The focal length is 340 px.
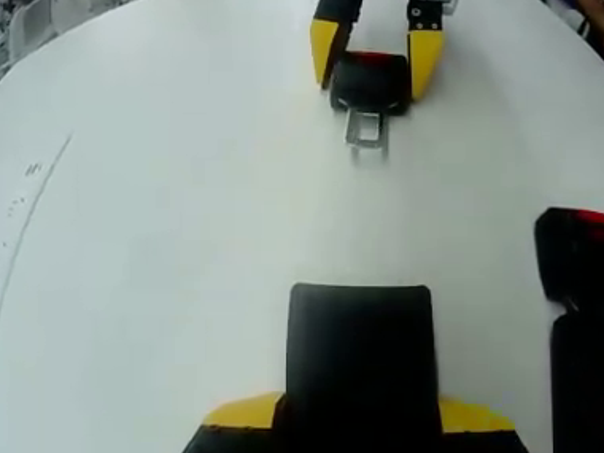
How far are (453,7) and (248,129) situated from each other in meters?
0.16

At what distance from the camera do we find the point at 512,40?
264 millimetres

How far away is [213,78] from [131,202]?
0.430ft

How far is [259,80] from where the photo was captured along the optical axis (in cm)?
25.0

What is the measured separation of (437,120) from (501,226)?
3.43 inches

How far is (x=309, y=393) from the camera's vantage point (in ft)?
0.33

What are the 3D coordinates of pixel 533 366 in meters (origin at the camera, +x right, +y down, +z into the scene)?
(0.103, 0.064, 0.117)

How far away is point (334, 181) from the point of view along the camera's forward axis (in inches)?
7.30

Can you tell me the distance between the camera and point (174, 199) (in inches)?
7.71

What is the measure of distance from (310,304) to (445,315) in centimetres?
6.7

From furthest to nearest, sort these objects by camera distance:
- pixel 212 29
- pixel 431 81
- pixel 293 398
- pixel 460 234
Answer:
pixel 212 29 > pixel 431 81 > pixel 460 234 > pixel 293 398

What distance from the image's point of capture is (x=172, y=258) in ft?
0.57

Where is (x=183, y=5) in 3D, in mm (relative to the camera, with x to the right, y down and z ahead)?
(-194, -335, 412)

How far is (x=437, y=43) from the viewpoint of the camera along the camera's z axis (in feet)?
0.60

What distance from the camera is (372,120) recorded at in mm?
207

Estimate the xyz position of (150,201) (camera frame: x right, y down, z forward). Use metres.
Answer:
(-0.097, -0.017, 0.199)

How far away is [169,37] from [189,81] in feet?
0.46

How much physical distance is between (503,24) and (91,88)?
479mm

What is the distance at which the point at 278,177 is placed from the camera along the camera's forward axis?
0.632ft

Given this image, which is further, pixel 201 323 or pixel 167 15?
pixel 167 15

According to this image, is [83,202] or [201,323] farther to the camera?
[83,202]

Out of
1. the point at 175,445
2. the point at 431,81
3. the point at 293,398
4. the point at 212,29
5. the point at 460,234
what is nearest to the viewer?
the point at 293,398

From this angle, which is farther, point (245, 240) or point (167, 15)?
point (167, 15)
